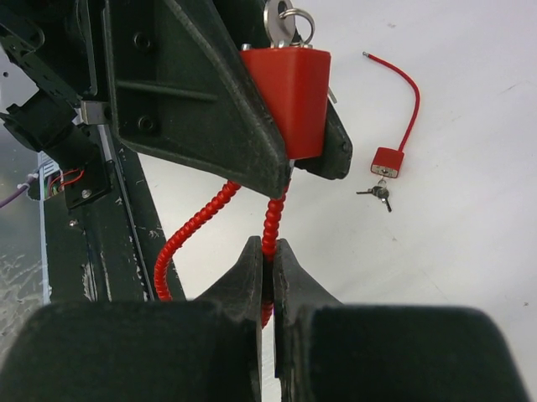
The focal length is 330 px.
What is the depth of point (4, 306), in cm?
42.3
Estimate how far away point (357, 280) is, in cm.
34.6
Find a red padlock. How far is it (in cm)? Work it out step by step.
Pixel: (291, 75)
Edges: (285, 47), (292, 159)
Apparent size = √((292 − 285)² + (159 − 47)²) = 112 px
Actual size ≈ 3.0 cm
Distance = focal length × actual size ÷ apparent size = 330 × 3.0 ÷ 112 = 8.8 cm
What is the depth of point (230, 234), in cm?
41.1
